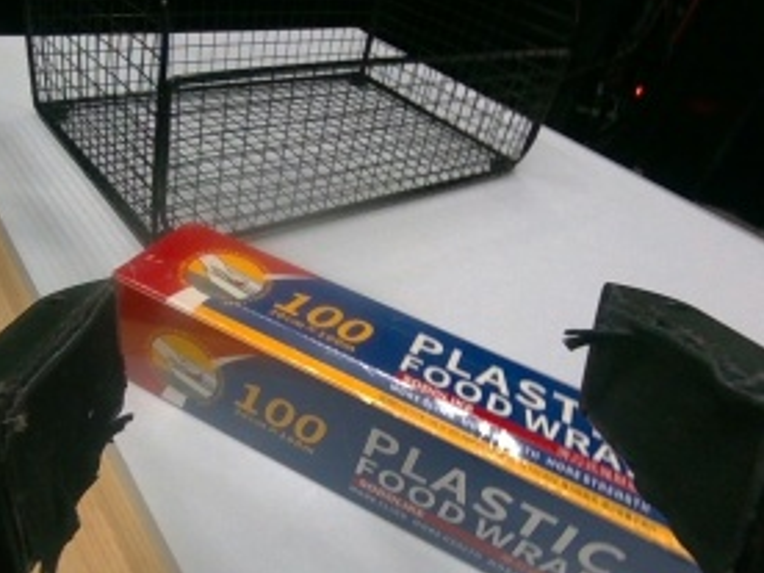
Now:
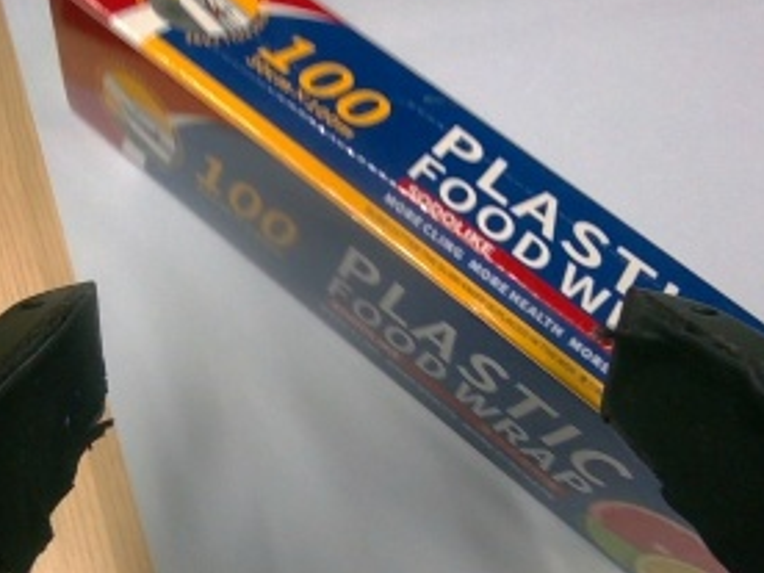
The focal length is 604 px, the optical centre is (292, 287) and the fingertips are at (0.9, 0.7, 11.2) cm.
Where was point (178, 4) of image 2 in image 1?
[210, 282]
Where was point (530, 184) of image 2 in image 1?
[480, 362]
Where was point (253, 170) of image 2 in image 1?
[285, 386]
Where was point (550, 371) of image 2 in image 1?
[540, 485]
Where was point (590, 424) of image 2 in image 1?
[582, 518]
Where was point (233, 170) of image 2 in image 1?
[269, 390]
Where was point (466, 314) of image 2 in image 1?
[468, 456]
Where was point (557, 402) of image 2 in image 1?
[553, 508]
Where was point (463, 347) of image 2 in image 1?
[473, 485]
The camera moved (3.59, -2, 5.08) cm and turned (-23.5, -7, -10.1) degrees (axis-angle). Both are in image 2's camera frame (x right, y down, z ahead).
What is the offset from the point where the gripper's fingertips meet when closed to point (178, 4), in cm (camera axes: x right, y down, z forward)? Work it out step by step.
Same point in image 1: (210, 282)
Lens distortion: small
Corrected for the turn = (210, 282) rotated by (23.5, 7, 10.1) degrees = (306, 11)
Parallax in x = 306 - 178 = 128 px
Pixels from centre = 306 - 292 = 14 px
Depth = (focal length · move right - pixels from centre · move ahead) / parallax = (604 · 3.59 - 14 · 5.08) / 128 = (2168.36 - 71.12) / 128 = 2097.24 / 128 = 16.4 cm
Right of the camera = (x - centre x) · depth / focal length = (178 - 292) · 16.4 / 604 = -3.1 cm
Down from the camera = (y - centre y) · depth / focal length = (4 - 287) · 16.4 / 604 = -7.7 cm
Offset = (right, down, depth) - fingertips = (-3.1, -7.7, 16.4) - (0.9, 0.7, 11.2) = (-4.0, -8.4, 5.2) cm
Between the fingers? no
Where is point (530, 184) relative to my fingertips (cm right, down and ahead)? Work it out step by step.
Same point in image 1: (480, 362)
Lens distortion: small
Corrected for the turn = (480, 362) rotated by (23.5, 7, 10.1) degrees = (576, 150)
Parallax in x = 576 - 530 = 46 px
Pixels from centre = 576 - 292 = 284 px
Depth = (focal length · move right - pixels from centre · move ahead) / parallax = (604 · 3.59 - 284 · 5.08) / 46 = (2168.36 - 1442.72) / 46 = 725.64 / 46 = 15.8 cm
Right of the camera = (x - centre x) · depth / focal length = (530 - 292) · 15.8 / 604 = 6.2 cm
Down from the camera = (y - centre y) · depth / focal length = (184 - 287) · 15.8 / 604 = -2.7 cm
Offset = (right, down, depth) - fingertips = (6.2, -2.7, 15.8) - (0.9, 0.7, 11.2) = (5.3, -3.4, 4.6) cm
Between the fingers? no
